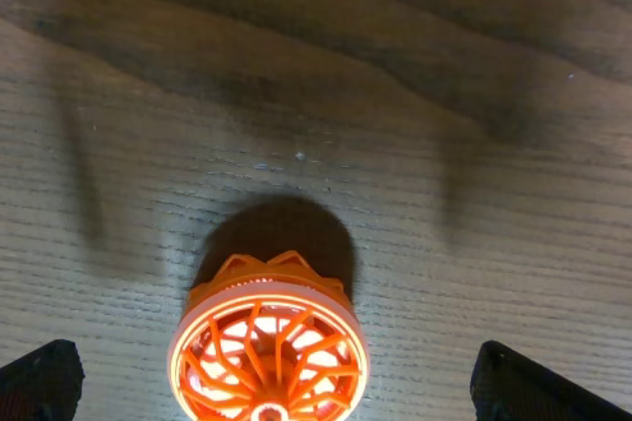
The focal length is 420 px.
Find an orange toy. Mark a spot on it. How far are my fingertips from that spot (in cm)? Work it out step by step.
Where the fingertips would meet: at (265, 364), depth ≈ 9.5 cm
Orange toy: at (268, 356), depth ≈ 10.4 cm
Forward = object depth − fingertip depth = 10.4 − 9.5 = 0.9 cm
Right of the fingertips ≈ 0.1 cm
Down from the fingertips ≈ 0.1 cm
Straight-line distance = √(forward² + right² + down²) = √(0.9² + 0.1² + 0.1²) = 0.9 cm
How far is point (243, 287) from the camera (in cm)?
10.2
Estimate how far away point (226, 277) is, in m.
0.108
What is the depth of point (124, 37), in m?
0.099
